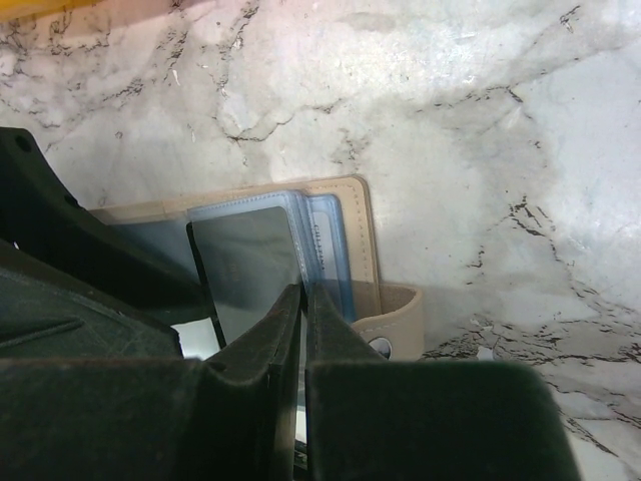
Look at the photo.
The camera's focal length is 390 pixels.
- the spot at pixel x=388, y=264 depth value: 14.4 cm.
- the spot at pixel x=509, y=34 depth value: 10.6 cm.
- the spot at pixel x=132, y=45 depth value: 17.3 cm.
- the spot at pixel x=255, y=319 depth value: 16.8 cm.
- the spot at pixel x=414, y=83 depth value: 12.2 cm.
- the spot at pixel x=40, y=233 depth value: 16.9 cm.
